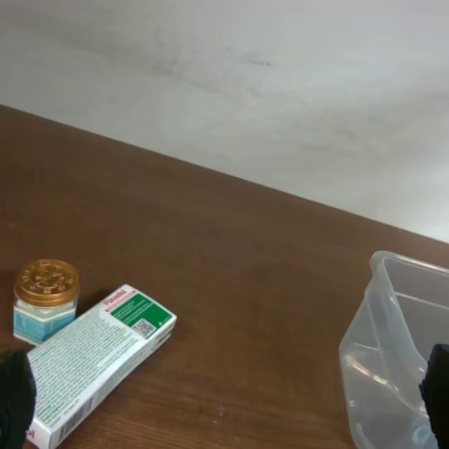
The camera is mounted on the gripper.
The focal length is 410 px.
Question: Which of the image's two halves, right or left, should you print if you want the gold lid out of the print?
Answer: right

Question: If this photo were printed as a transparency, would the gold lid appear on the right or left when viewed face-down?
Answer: right

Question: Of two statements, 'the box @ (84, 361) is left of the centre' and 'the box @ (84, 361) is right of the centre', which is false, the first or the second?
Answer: the second

